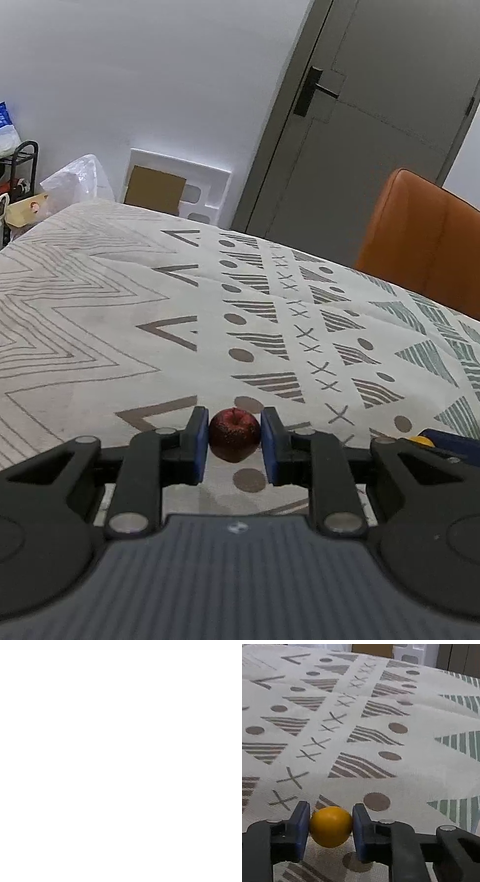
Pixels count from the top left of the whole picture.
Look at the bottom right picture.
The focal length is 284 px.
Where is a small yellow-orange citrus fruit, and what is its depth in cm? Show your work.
Location: (330, 826)
Edges: (330, 805), (330, 848)
Span in pixels = 848 - 805 = 43 px
Actual span: about 1.9 cm
Depth = focal length * actual span / span in pixels = 284 * 1.9 / 43 = 12.5 cm
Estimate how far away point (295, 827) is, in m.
0.10
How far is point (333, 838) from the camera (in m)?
0.12
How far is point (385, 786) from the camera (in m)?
0.20
